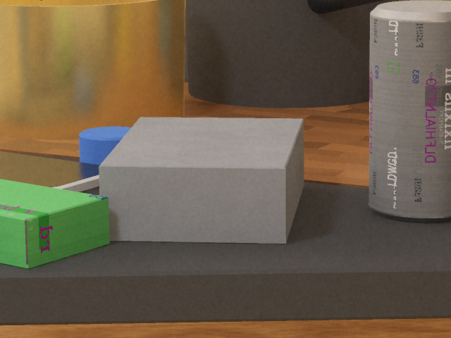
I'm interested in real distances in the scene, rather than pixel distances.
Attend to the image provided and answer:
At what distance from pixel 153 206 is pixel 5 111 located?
0.33 m

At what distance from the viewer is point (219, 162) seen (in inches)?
41.14

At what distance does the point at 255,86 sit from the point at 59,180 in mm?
316

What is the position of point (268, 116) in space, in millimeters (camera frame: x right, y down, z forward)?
(32, -39, 1415)

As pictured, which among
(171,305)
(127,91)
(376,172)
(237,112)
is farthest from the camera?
(237,112)

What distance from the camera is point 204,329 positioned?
2.09m

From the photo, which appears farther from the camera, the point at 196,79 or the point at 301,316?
the point at 196,79

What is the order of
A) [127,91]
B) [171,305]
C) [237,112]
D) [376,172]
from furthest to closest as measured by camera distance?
[237,112] > [127,91] > [376,172] > [171,305]

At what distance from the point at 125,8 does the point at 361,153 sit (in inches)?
7.81

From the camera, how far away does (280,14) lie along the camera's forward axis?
1432 millimetres

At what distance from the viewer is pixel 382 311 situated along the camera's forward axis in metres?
0.99

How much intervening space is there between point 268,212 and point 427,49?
13.0 cm

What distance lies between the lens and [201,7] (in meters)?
1.47

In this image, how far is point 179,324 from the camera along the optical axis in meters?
2.09

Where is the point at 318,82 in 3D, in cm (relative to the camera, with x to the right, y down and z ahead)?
(7.1, -6.7, 144.6)

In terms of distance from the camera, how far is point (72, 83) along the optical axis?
132.5cm

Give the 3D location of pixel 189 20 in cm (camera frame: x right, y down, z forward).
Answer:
(-2.9, -11.8, 149.3)

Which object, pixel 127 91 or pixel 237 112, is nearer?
pixel 127 91

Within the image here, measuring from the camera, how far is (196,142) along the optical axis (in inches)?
43.35

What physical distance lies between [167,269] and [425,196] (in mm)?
173

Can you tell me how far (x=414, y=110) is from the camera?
1068 millimetres

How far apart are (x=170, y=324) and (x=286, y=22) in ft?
2.37

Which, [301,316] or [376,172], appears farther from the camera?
[376,172]
